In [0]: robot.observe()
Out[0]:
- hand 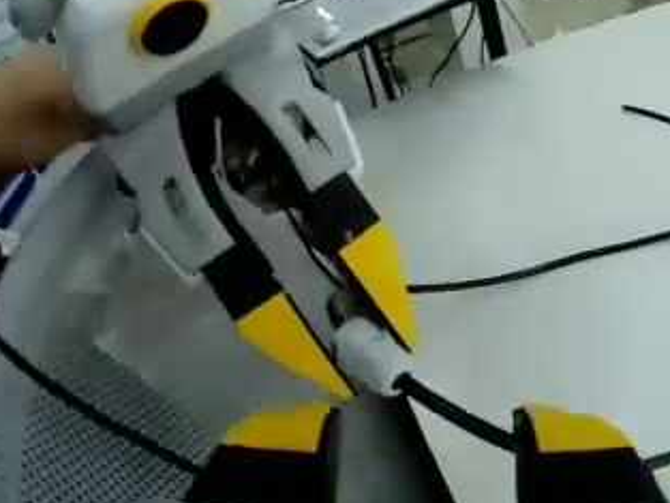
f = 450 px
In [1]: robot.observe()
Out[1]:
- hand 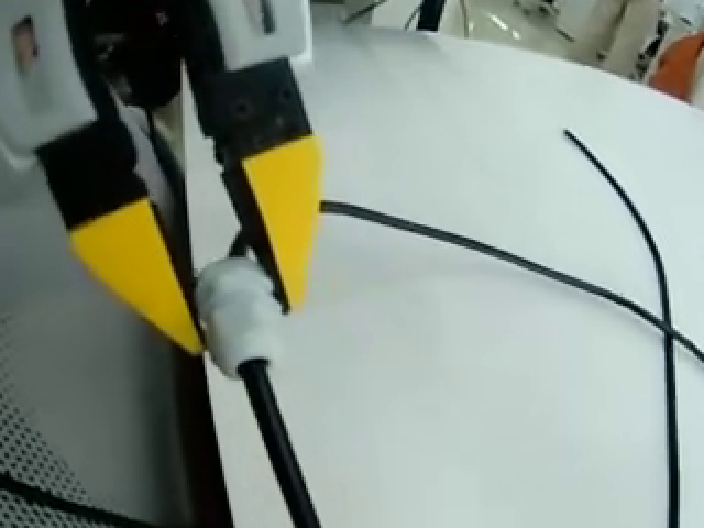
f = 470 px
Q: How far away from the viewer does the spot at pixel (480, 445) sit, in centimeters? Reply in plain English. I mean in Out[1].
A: The estimated depth of the spot at pixel (480, 445) from the camera is 21.6 cm.
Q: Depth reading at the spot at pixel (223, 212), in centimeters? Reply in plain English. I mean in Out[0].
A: From where the picture was taken, the spot at pixel (223, 212) is about 16.4 cm away.
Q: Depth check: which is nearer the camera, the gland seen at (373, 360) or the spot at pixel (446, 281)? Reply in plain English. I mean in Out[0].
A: Out of the gland seen at (373, 360) and the spot at pixel (446, 281), closest to the camera is the gland seen at (373, 360).
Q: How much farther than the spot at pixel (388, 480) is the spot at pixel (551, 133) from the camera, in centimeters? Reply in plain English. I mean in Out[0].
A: From the viewpoint, the spot at pixel (551, 133) is farther than the spot at pixel (388, 480) by approximately 17.9 cm.
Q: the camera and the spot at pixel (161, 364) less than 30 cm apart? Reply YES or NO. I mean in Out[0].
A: NO.
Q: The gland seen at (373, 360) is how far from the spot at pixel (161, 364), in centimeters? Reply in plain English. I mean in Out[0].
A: From the spot at pixel (161, 364) to the gland seen at (373, 360) it is 35.2 cm.
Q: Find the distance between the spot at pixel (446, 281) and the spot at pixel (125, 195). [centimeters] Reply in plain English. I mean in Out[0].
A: The spot at pixel (125, 195) lies at a distance from the spot at pixel (446, 281) of about 27.2 cm.
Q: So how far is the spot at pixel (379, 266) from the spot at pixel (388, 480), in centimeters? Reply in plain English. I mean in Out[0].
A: The direct distance between the spot at pixel (379, 266) and the spot at pixel (388, 480) works out to 18.2 cm.
